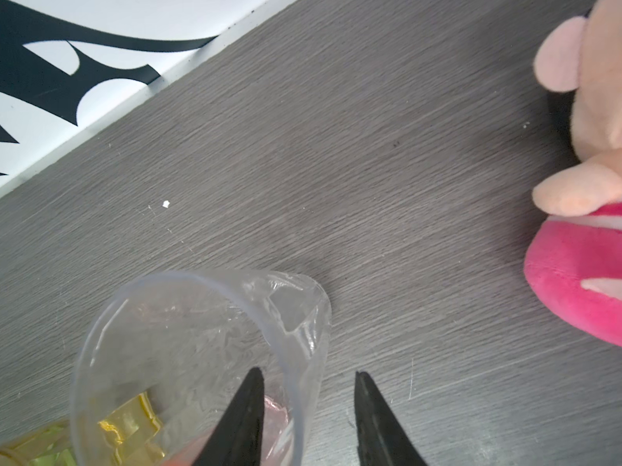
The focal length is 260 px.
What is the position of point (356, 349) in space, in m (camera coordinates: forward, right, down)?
(0.204, 0.036, 0.086)

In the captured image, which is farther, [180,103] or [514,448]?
[180,103]

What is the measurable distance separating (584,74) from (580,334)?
0.491 ft

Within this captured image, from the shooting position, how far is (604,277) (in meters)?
0.121

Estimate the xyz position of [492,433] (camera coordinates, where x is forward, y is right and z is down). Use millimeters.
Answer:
(177, 126, 130)

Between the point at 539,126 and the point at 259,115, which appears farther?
the point at 259,115

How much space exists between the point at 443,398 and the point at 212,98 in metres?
0.315

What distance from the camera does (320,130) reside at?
0.230 m

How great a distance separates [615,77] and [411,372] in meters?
0.195

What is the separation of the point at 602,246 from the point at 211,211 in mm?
268

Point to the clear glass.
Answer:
(183,330)

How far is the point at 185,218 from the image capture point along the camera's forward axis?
0.256 m

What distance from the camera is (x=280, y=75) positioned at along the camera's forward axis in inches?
9.63

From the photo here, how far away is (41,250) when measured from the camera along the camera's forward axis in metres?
0.301

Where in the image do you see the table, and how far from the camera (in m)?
(361, 161), 0.217 m

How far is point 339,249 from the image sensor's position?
0.705ft

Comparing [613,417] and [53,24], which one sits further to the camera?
[53,24]

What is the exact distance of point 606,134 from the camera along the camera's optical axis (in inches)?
5.27

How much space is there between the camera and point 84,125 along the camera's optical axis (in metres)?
0.303
